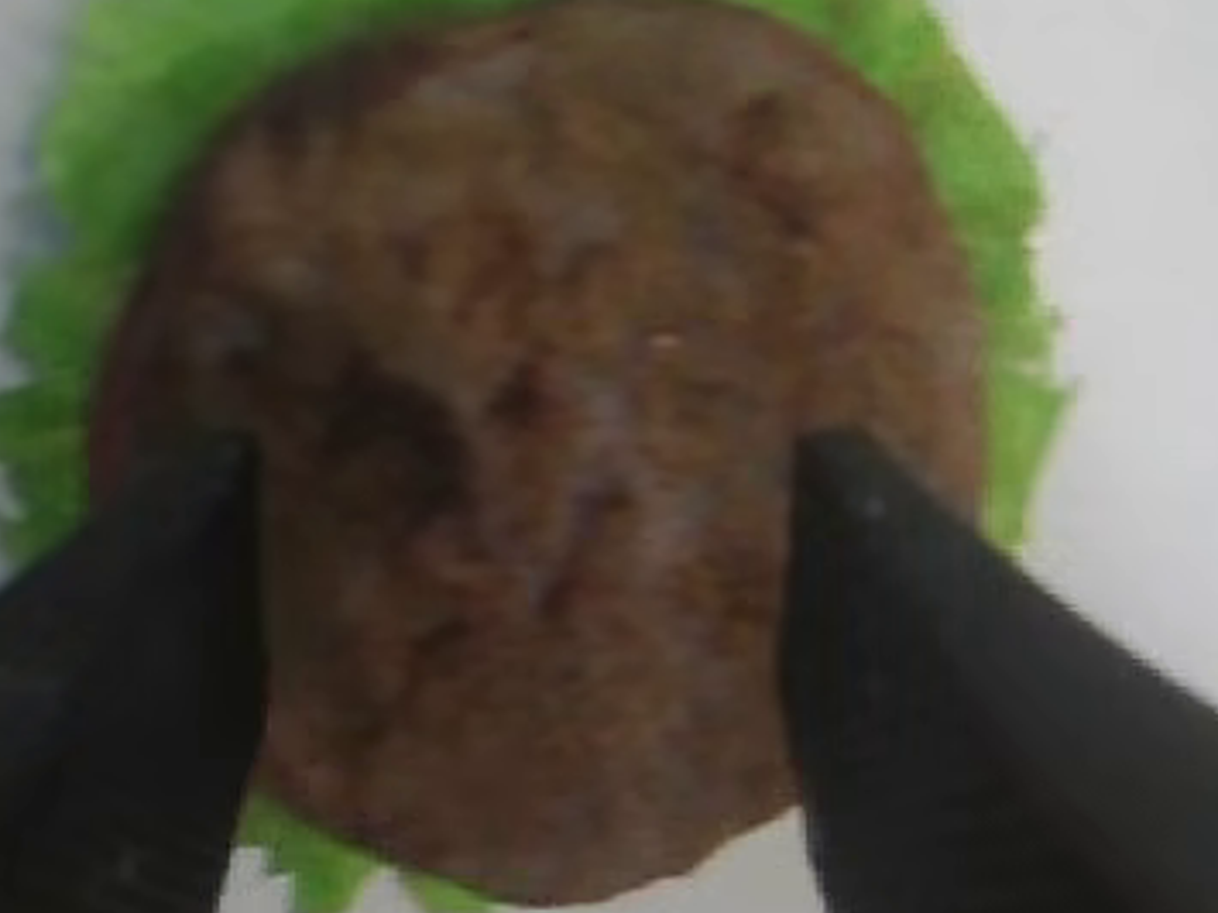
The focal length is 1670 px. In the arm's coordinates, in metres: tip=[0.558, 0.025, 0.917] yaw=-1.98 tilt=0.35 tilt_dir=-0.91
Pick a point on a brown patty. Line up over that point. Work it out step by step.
Brown patty: at (523, 279)
Spot straight below the gripper: (466, 456)
Offset right in the picture ≈ 0.006 m
Offset up in the picture ≈ 0.017 m
Picture right, in the arm's axes = (cos(yaw), sin(yaw)) = (cos(-1.98), sin(-1.98)) = (-0.398, -0.917)
Picture up, in the arm's axes = (-sin(yaw), cos(yaw)) = (0.917, -0.398)
Move = offset right × picture right + offset up × picture up = 0.006 × (-0.398, -0.917) + 0.017 × (0.917, -0.398) = (0.013, -0.012) m
Target = tip + move = (0.558, 0.025) + (0.013, -0.012) = (0.571, 0.013) m
Length of the move = √(0.013² + (-0.012)²) = 0.018 m
Lined up before the move (within 0.02 m)? 0.018 < 0.02, so yes
